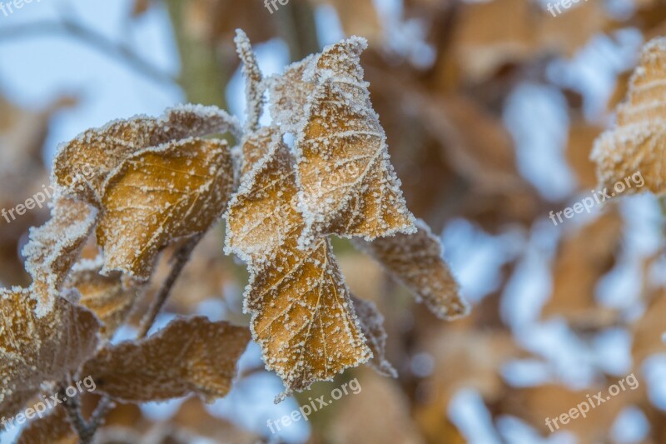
The range from the camera to the thin stem at [168, 284] is 0.280 metres.
